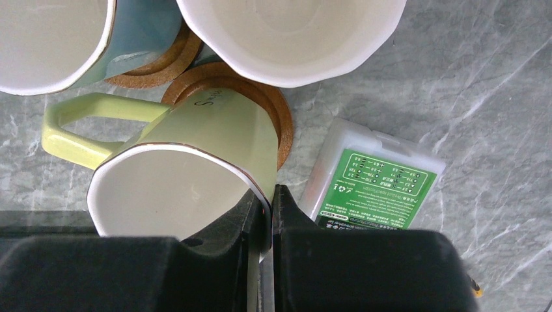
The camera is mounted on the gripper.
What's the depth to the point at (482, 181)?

0.262 m.

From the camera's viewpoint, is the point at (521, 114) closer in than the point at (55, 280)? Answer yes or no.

No.

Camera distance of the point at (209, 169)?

0.172 m.

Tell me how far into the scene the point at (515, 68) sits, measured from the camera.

0.222 m.

